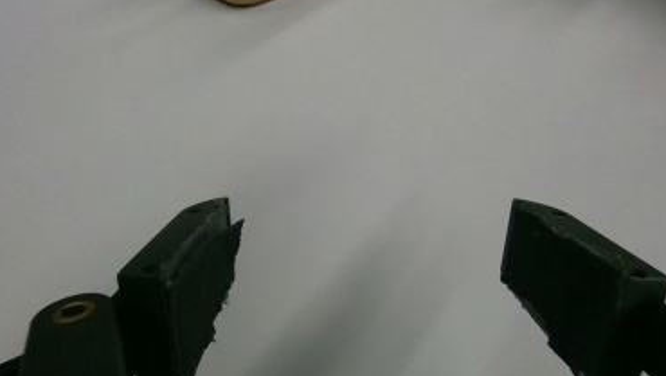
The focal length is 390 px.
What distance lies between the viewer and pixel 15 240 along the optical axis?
165 mm

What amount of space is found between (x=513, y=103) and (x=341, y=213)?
0.458ft

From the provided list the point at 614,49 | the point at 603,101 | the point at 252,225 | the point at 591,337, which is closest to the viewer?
the point at 591,337

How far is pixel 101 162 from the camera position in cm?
19.0

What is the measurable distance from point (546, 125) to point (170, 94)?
0.731 feet

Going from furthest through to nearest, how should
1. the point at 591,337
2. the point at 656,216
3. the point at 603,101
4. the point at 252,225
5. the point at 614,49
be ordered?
1. the point at 614,49
2. the point at 603,101
3. the point at 656,216
4. the point at 252,225
5. the point at 591,337

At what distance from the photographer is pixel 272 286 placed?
0.17m

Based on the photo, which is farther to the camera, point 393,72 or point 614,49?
point 614,49

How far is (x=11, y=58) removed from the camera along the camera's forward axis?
0.22m

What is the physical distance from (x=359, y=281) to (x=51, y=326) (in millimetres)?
127

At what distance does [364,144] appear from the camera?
214mm

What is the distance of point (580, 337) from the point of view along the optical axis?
0.07m

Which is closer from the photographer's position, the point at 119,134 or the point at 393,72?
the point at 119,134

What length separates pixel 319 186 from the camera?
0.20 metres

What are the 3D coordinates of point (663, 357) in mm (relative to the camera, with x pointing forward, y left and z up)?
(66, -57, -29)

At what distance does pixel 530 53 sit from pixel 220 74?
21.2 cm

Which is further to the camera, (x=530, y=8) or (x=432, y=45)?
(x=530, y=8)

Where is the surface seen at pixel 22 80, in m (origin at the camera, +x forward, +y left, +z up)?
(0.211, 0.167, 0.058)

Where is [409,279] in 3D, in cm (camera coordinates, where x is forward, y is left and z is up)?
(17.6, -3.5, -4.2)

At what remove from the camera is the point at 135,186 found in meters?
0.18

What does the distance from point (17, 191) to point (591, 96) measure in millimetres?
332

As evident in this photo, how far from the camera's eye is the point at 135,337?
69 mm
